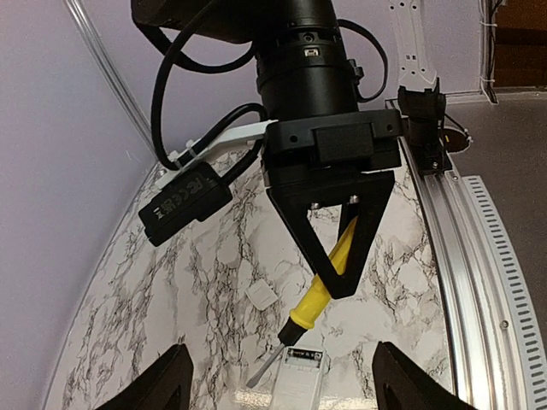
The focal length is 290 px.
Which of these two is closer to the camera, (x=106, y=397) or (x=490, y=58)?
(x=106, y=397)

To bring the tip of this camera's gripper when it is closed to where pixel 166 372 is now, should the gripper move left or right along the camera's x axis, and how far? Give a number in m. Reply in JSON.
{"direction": "left", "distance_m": 0.034}

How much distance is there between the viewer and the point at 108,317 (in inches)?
18.97

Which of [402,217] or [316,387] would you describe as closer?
[316,387]

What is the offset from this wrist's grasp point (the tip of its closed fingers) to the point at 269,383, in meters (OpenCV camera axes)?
(-0.013, 0.169, 0.233)

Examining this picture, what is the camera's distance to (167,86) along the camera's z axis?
742mm

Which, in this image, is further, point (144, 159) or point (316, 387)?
point (144, 159)

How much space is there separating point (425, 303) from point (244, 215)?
0.364m

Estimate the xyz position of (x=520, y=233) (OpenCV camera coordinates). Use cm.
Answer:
(37.1, 3.5, 33.6)

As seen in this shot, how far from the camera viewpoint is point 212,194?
0.486 feet

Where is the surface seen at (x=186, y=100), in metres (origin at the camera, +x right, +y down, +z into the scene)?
(-0.267, -0.321, 0.768)

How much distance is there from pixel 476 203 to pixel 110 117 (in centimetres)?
91.4

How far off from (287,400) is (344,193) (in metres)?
0.275

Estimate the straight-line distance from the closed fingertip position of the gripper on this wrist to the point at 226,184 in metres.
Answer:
0.098

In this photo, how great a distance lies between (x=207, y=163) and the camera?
15.1 centimetres

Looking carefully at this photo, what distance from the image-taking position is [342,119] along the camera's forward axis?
120mm

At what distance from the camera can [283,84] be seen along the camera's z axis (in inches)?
5.69

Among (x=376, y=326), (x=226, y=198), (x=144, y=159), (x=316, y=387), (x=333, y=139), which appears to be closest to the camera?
(x=333, y=139)

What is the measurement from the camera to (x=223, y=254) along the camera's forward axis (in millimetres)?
506

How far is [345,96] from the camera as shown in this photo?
5.69 inches

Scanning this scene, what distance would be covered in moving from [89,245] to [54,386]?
0.354 meters

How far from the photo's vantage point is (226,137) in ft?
0.457

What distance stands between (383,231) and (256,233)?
0.724 ft

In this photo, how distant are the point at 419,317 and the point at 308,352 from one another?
14.9 centimetres

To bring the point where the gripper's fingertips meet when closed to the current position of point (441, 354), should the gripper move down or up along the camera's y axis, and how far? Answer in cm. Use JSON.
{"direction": "down", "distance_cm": 12.0}

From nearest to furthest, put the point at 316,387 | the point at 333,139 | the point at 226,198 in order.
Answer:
the point at 333,139, the point at 226,198, the point at 316,387

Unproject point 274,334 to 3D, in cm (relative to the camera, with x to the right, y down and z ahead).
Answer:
(-0.6, 17.1, 37.5)
